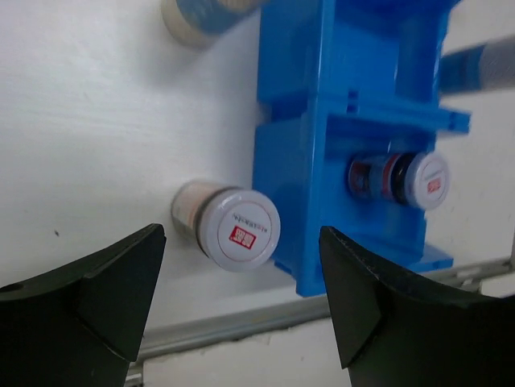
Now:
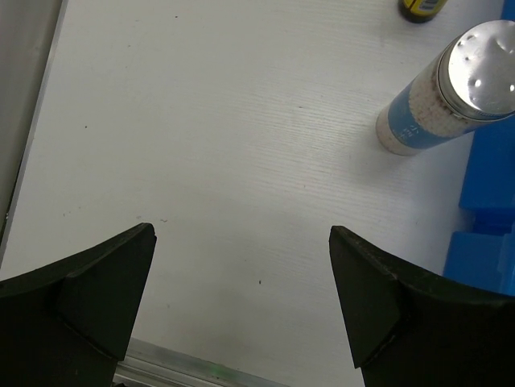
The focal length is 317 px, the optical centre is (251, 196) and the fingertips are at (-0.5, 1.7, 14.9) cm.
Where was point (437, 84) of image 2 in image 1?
out of view
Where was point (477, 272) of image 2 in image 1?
[283, 158]
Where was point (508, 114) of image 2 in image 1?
out of view
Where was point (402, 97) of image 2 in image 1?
out of view
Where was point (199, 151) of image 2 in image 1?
out of view
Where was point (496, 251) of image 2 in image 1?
[296, 132]
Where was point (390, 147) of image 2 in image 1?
[182, 36]
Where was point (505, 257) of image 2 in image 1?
[306, 135]
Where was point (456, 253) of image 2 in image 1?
[262, 146]
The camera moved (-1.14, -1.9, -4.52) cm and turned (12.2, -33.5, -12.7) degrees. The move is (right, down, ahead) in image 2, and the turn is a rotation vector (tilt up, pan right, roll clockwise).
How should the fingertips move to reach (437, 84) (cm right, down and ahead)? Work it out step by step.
In image 1: out of view, so can't triangulate
Estimated depth ≈ 20.1 cm
Right of the camera ≈ 12.0 cm
Down from the camera ≈ -7.2 cm
Offset = (right, down, depth) − fingertips = (12.0, -7.2, 20.1) − (-0.5, 1.7, 14.9) = (12.5, -8.9, 5.2) cm
Between the fingers? no
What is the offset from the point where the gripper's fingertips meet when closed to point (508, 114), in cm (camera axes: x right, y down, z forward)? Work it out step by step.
In image 1: out of view, so can't triangulate
Estimated depth ≈ 18.4 cm
Right of the camera ≈ 15.2 cm
Down from the camera ≈ -4.8 cm
Offset = (right, down, depth) − fingertips = (15.2, -4.8, 18.4) − (-0.5, 1.7, 14.9) = (15.7, -6.5, 3.5) cm
Between the fingers? no
